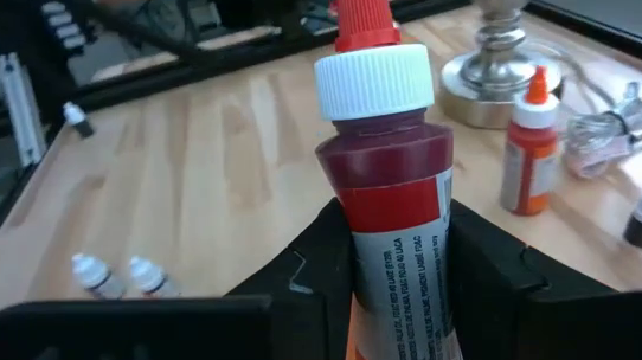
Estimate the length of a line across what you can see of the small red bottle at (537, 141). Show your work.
Actual span ≈ 3.1 cm
Endpoints: (507, 138), (555, 143)
Apparent span = sqrt((555 - 507)^2 + (143 - 138)^2) = 48 px
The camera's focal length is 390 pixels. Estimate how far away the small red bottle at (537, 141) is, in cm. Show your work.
Depth = focal length * actual span / apparent span = 390 * 3.1 / 48 = 25.2 cm
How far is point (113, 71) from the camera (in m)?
0.68
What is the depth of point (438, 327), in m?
0.09
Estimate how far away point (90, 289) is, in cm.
28.3
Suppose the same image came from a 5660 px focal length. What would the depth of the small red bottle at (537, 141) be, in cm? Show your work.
Depth = focal length * actual span / apparent span = 5660 * 3.1 / 48 = 365.5 cm
